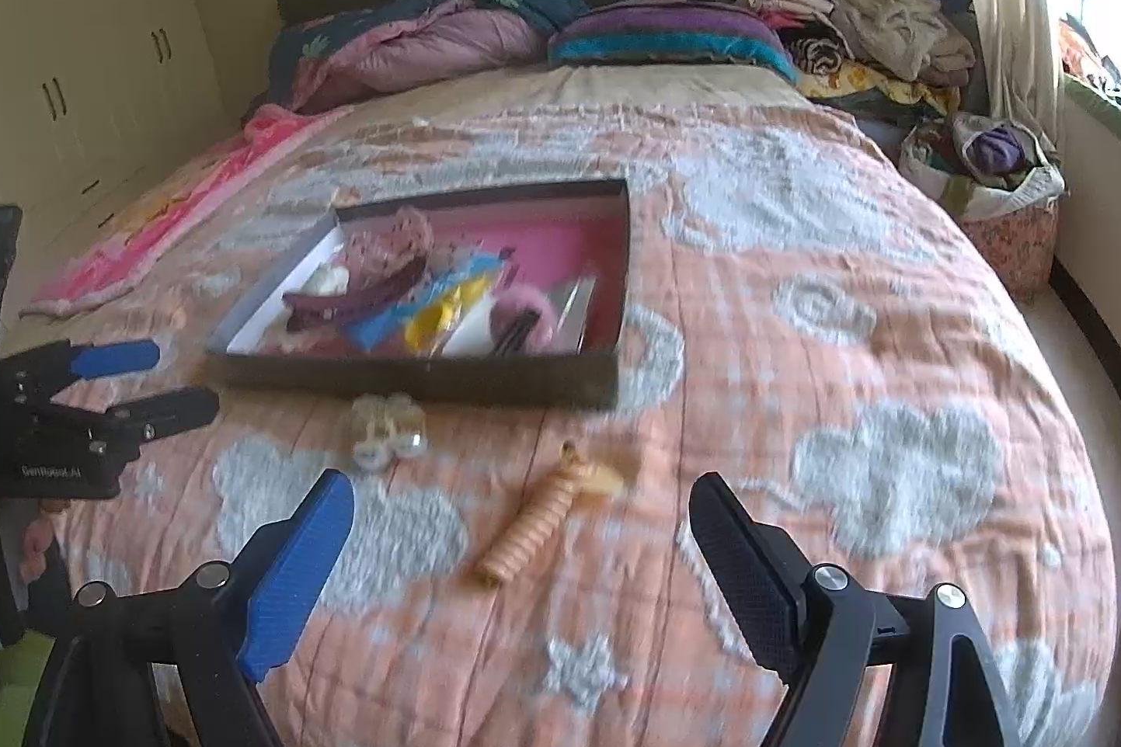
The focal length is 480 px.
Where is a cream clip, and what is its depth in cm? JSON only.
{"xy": [388, 433], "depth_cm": 24.9}
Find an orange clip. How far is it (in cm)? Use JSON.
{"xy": [526, 526], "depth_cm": 20.6}
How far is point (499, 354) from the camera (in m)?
0.241
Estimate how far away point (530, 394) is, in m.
0.257
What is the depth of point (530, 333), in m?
0.254
